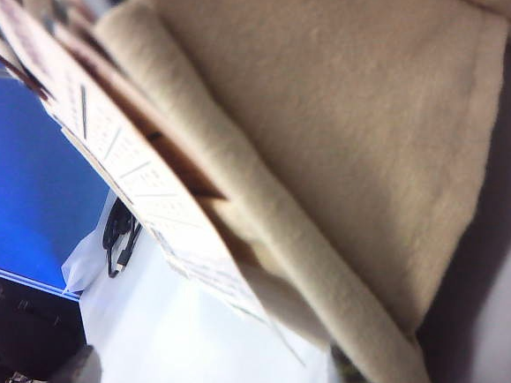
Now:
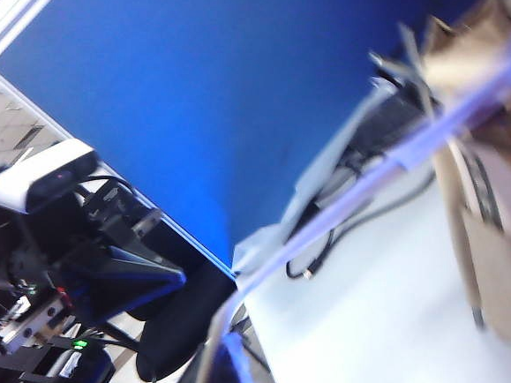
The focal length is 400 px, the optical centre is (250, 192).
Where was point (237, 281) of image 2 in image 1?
[80, 301]
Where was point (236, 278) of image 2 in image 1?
[77, 298]
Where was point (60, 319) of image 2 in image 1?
moved
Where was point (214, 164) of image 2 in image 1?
[10, 192]
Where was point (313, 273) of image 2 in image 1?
[125, 265]
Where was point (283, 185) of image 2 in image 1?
[97, 191]
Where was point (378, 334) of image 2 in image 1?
[157, 293]
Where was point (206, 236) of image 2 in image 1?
[30, 269]
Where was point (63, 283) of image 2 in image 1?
moved
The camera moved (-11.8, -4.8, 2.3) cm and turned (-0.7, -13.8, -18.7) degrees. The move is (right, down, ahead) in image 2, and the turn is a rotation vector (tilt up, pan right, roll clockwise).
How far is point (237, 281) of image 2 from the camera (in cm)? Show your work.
Same point in image 1: (80, 301)
Lens distortion: small
Corrected for the turn = (80, 301) rotated by (0.7, 13.8, 18.7) degrees = (161, 247)
Disparity in x = 161 − 237 = -76 px
Pixels from centre = 161 − 250 = -89 px
Depth = (focal length × move right − pixels from centre × move ahead) ÷ disparity = (400 × (-11.8) − (-89) × 2.3) ÷ (-76) = (-4720 − (-204.7)) ÷ (-76) = -4515.3 ÷ (-76) = 59.4 cm
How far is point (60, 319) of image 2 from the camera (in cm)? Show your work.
Same point in image 1: it moved, so can't triangulate
Depth ≈ 28.9 cm
